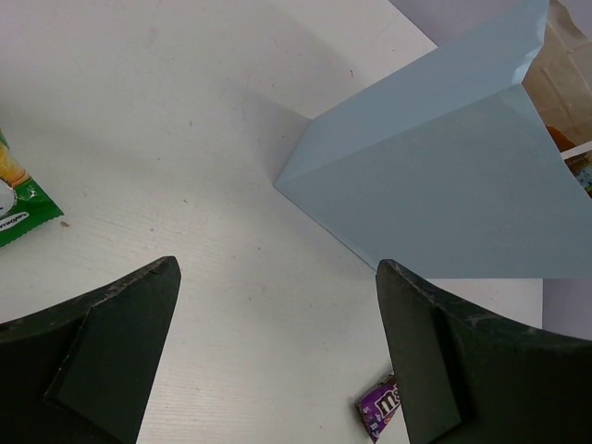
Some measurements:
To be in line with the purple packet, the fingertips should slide 11.6 cm right.
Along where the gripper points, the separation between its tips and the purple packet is 2.9 cm.
